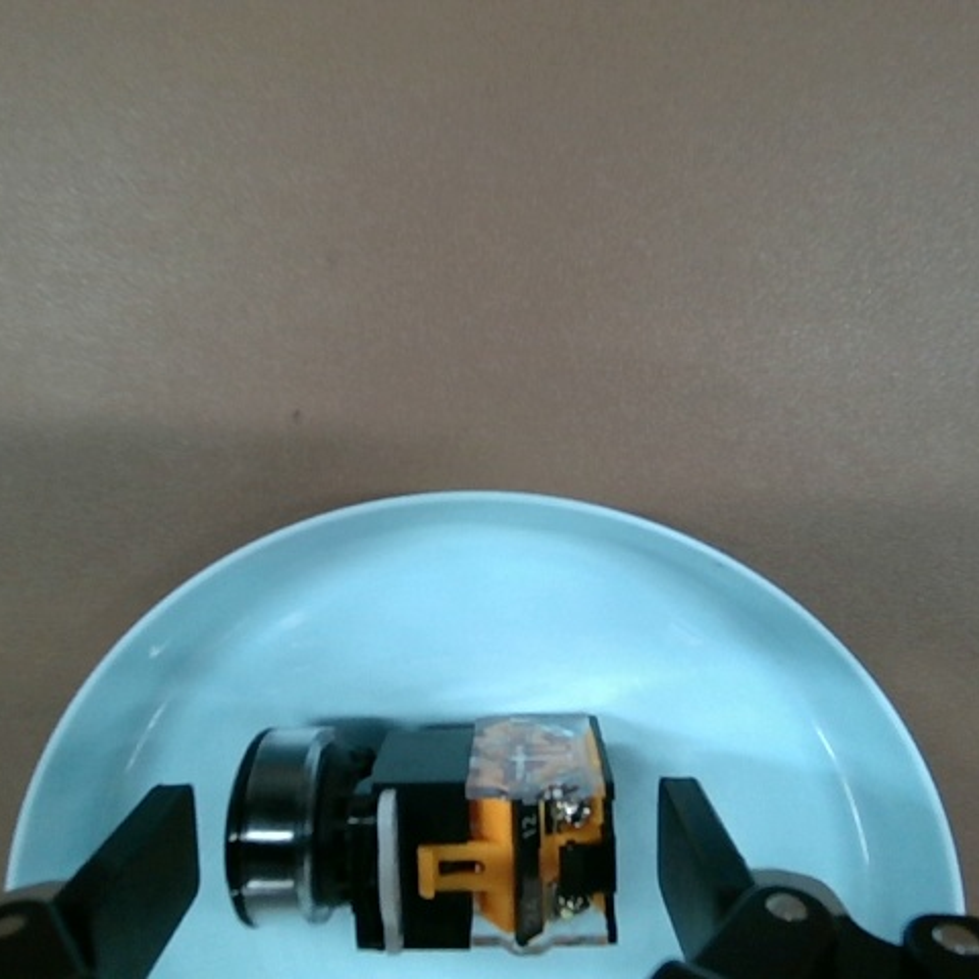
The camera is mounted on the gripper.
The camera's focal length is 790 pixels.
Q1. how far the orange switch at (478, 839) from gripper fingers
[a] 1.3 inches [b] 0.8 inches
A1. a

